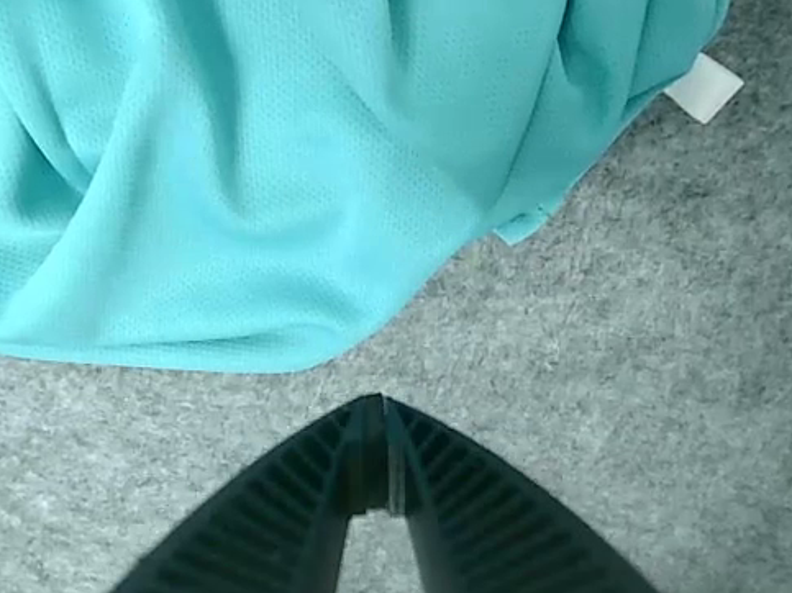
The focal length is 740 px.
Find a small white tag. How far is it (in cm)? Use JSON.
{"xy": [710, 84], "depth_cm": 16.7}
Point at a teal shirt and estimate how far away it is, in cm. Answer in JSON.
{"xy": [210, 125], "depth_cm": 15.5}
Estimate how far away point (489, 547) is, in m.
0.10
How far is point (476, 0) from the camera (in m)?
0.15
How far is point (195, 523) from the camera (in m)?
0.10
